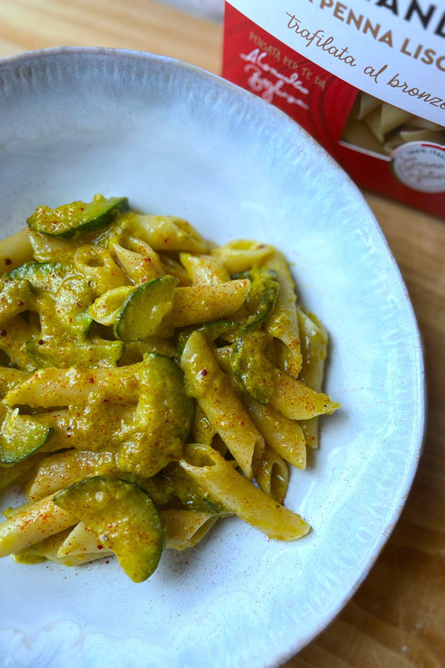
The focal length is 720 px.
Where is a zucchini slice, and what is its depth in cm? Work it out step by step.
Location: (157, 418)
Edges: (145, 477), (169, 358)
Apparent size = sqrt((169 - 145)**2 + (477 - 358)**2) = 121 px
Physical size ~ 3.7 cm
Depth = focal length * physical size / apparent size = 720 * 3.7 / 121 = 22.0 cm
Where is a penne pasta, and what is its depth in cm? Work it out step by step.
Location: (221, 403)
Edges: (187, 341), (255, 469)
Apparent size = sqrt((255 - 187)**2 + (469 - 341)**2) = 145 px
Physical size ~ 4.6 cm
Depth = focal length * physical size / apparent size = 720 * 4.6 / 145 = 22.8 cm
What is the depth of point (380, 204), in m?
0.290
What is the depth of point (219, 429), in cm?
22.6
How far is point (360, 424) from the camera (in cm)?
24.3
